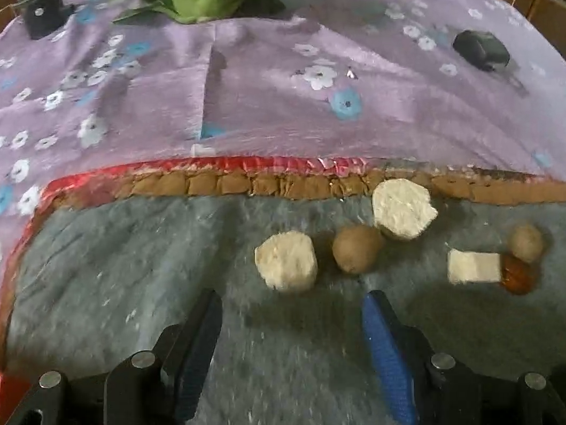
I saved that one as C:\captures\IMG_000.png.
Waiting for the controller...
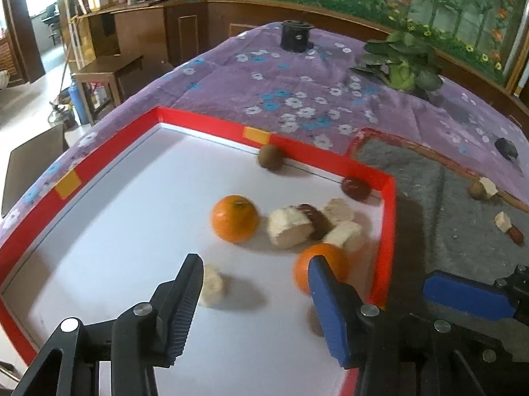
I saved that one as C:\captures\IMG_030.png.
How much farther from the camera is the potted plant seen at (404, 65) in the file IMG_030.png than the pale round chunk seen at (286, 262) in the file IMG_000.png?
22.5cm
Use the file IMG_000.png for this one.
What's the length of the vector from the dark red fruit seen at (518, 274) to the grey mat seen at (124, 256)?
19.3cm
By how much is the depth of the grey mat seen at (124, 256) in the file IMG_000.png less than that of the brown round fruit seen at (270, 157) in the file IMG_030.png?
8.3cm
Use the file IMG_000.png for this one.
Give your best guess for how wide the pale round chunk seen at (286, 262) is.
2.4cm
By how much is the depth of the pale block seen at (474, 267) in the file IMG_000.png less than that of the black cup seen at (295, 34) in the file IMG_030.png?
31.1cm
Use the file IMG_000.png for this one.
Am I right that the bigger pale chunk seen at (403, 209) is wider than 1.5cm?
yes
